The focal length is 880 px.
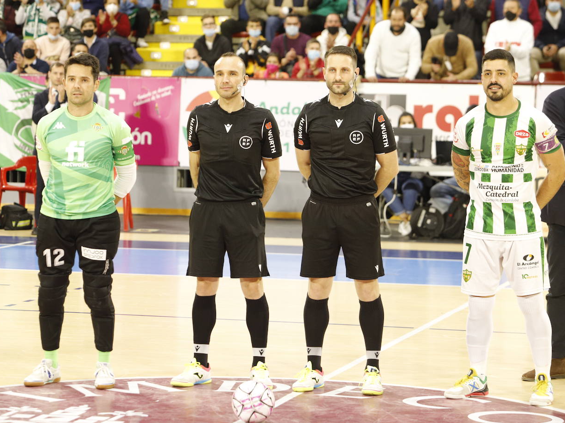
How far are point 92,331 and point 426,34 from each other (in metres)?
11.6

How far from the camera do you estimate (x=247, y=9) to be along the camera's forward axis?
19.5 metres

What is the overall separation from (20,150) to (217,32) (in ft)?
15.9

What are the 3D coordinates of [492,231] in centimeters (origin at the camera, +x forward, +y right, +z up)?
(563, 135, -13)

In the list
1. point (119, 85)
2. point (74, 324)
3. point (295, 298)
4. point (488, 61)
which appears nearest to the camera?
point (488, 61)

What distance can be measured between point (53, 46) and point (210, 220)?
13404 mm

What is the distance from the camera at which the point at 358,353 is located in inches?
276

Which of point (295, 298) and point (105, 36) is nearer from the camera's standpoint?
point (295, 298)

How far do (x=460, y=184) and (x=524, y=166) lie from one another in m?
0.62

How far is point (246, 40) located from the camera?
724 inches

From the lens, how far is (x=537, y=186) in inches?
568

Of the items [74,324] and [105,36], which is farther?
[105,36]

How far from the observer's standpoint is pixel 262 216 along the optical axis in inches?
242

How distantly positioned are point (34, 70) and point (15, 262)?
23.0 feet

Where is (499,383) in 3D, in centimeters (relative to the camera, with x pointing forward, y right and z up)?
(618, 153, -121)

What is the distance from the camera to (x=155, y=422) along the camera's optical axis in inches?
198

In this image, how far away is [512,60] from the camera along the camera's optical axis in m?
5.60

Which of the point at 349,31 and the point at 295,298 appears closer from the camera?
the point at 295,298

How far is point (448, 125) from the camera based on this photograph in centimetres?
1580

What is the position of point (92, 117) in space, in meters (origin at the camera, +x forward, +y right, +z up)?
(5.87, -1.28, 0.63)

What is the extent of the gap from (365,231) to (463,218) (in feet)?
29.7

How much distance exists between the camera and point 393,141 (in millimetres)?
5922

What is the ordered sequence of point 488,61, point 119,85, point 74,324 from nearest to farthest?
point 488,61 < point 74,324 < point 119,85
